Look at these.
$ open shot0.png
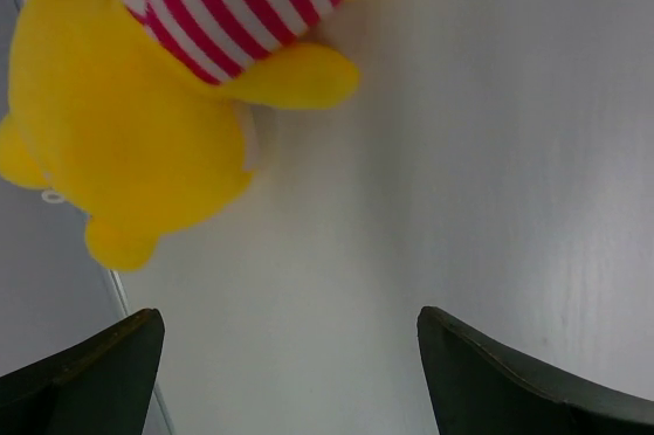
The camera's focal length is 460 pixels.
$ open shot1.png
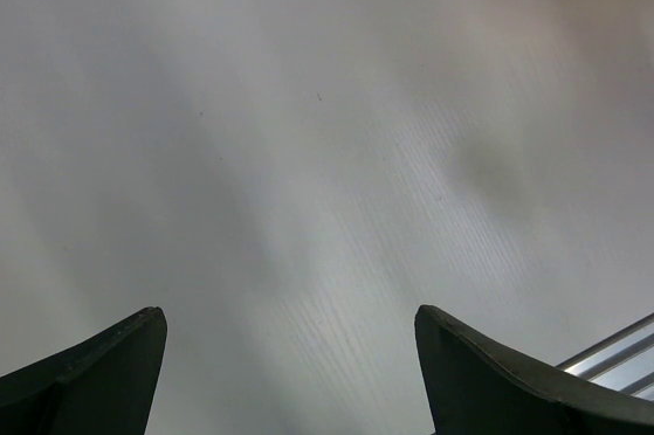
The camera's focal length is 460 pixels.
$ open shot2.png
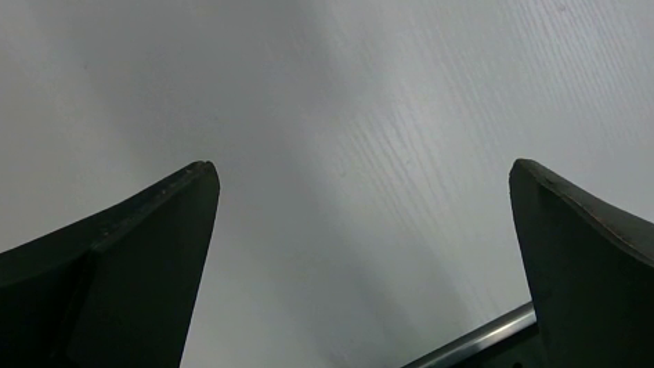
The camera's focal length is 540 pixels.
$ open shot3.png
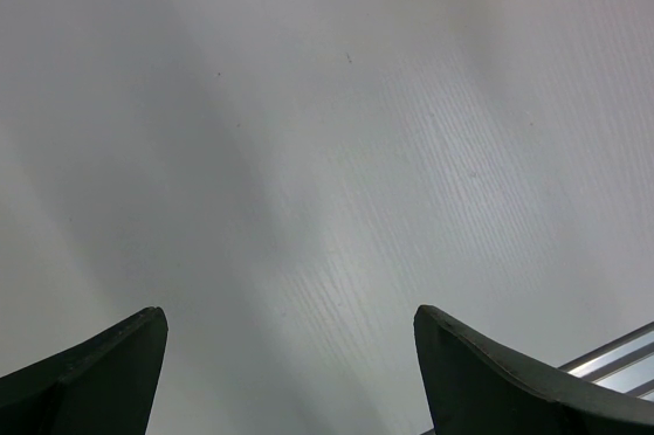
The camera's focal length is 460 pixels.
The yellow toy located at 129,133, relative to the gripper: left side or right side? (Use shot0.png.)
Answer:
left
